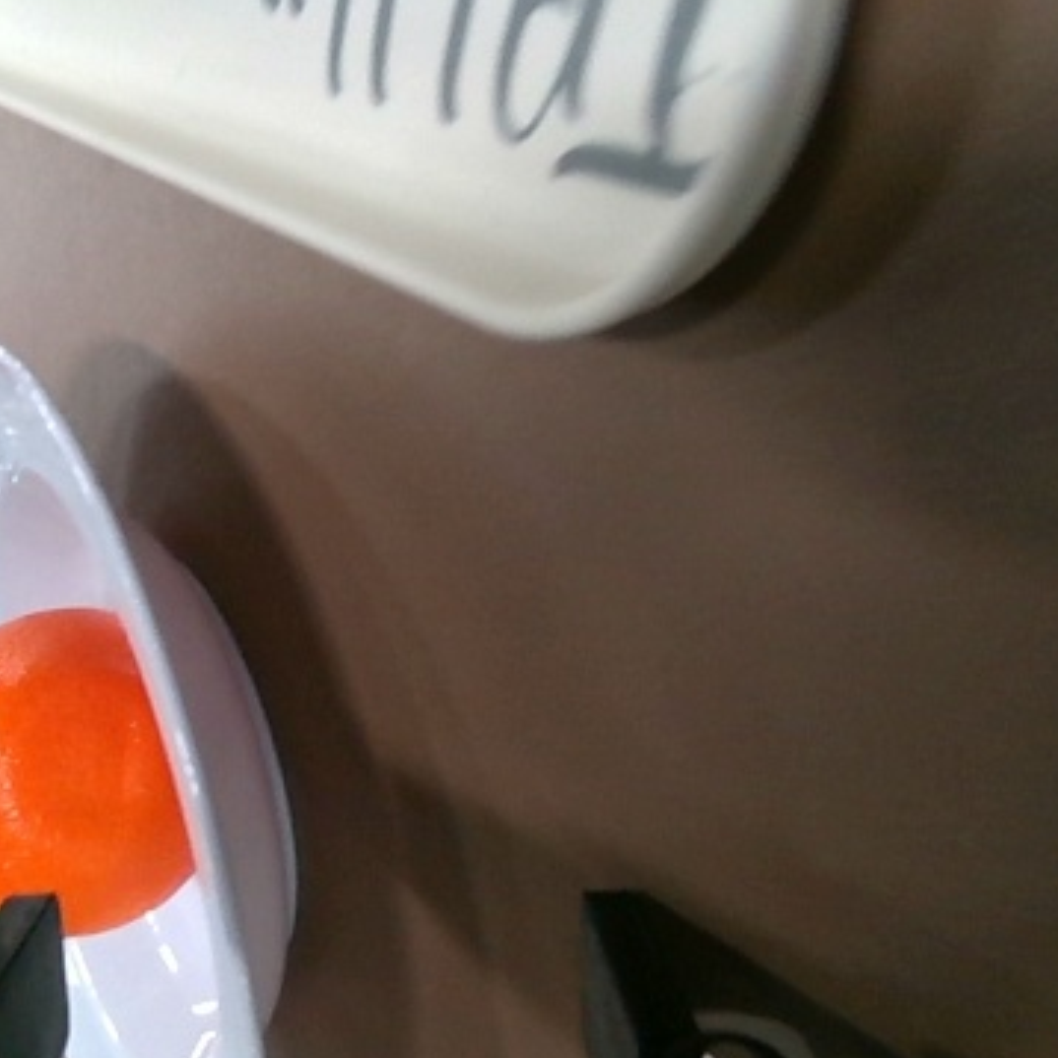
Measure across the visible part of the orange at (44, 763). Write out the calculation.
True size ≈ 6.8 cm
Endpoints: (7, 624), (90, 932)
Size in the image = √((90 - 7)² + (932 - 624)²) = 319 px
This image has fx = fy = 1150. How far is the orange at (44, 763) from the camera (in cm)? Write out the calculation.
Depth = focal length × true size / size in the image = 1150 × 6.8 / 319 = 24.5 cm
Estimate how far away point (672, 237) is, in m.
0.11
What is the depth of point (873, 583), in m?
0.11
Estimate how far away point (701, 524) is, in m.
0.12
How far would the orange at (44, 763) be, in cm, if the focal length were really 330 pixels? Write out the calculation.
Depth = focal length × true size / size in the image = 330 × 6.8 / 319 = 7.0 cm
